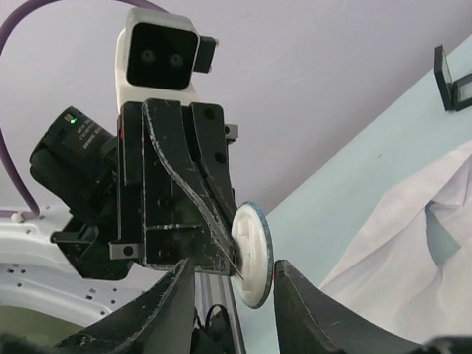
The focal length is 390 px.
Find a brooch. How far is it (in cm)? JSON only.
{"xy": [251, 253], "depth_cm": 15.3}
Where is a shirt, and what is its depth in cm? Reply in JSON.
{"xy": [471, 240], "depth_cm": 37.7}
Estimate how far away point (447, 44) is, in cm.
68.2
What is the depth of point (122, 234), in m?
0.236
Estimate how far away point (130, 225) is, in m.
0.239
